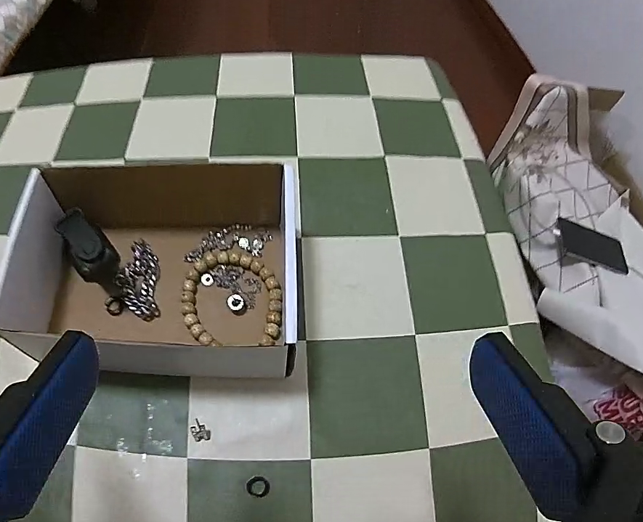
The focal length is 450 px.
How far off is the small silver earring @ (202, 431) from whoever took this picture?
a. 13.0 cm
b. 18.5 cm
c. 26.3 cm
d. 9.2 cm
c
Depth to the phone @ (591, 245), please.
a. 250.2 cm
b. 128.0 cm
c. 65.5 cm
c
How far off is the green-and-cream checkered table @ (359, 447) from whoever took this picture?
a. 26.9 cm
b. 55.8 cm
a
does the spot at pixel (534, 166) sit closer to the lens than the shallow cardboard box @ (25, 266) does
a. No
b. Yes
a
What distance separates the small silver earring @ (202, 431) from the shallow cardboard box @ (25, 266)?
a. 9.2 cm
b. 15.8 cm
b
